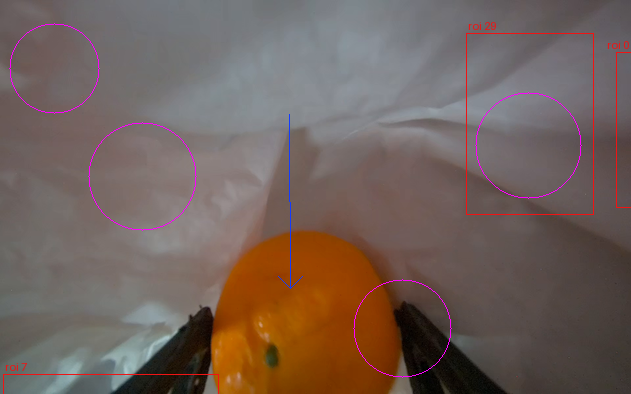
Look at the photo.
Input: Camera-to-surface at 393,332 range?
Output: 8.5 cm.
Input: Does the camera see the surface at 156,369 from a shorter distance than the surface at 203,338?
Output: Yes.
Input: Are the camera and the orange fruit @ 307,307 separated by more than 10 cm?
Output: No.
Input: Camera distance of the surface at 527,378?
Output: 7.1 cm.
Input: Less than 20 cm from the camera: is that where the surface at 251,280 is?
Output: Yes.
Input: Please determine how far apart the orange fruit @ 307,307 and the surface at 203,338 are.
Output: 4.2 cm.
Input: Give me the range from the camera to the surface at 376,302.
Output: 8.6 cm.
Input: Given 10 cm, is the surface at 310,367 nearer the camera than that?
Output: Yes.
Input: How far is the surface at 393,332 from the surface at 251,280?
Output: 5.8 cm.
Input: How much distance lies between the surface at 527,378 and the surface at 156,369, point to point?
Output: 11.4 cm.
